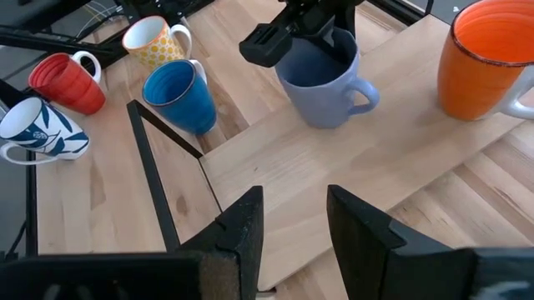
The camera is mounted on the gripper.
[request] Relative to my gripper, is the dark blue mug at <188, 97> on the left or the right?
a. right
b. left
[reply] b. left
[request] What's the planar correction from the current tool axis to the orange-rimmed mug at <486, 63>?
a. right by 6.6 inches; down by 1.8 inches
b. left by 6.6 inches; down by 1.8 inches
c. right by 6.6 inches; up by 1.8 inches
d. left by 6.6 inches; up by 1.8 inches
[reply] c. right by 6.6 inches; up by 1.8 inches
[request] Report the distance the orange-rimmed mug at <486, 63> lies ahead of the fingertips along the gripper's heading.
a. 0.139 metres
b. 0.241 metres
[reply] a. 0.139 metres
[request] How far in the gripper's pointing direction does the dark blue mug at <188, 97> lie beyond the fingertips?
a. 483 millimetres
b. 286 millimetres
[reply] b. 286 millimetres
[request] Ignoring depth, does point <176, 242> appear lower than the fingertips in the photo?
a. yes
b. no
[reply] a. yes
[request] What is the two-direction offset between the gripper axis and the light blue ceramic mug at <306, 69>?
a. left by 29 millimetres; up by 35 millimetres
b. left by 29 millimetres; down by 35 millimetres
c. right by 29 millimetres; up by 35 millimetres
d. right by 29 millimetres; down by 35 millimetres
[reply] c. right by 29 millimetres; up by 35 millimetres
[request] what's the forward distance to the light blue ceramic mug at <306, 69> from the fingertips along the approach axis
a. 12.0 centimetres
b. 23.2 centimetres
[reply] b. 23.2 centimetres
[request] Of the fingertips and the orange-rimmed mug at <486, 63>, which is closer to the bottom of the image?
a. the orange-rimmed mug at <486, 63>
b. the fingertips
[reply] b. the fingertips
